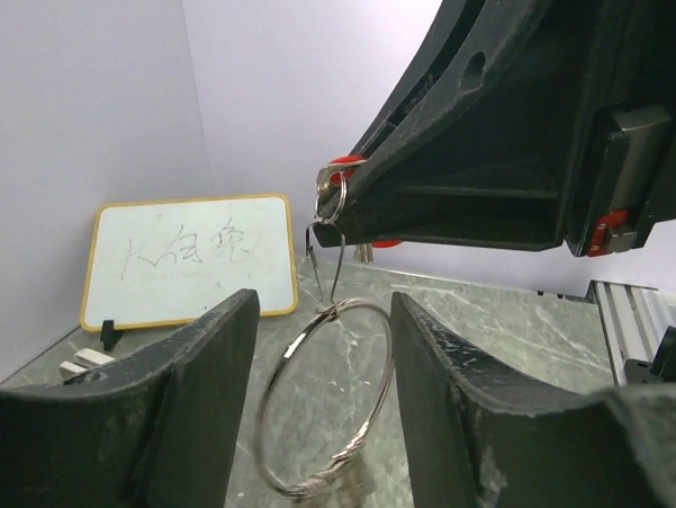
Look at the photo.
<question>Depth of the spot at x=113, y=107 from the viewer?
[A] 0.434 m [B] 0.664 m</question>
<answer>[B]</answer>
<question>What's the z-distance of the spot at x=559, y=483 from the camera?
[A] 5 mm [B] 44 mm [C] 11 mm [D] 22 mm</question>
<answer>[B]</answer>
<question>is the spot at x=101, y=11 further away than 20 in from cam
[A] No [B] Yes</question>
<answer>[B]</answer>
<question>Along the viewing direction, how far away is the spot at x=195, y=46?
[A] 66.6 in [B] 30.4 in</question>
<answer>[B]</answer>
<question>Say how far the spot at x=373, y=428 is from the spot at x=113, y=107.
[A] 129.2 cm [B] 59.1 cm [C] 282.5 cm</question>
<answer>[B]</answer>
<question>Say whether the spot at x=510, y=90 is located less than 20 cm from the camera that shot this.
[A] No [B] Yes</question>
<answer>[B]</answer>
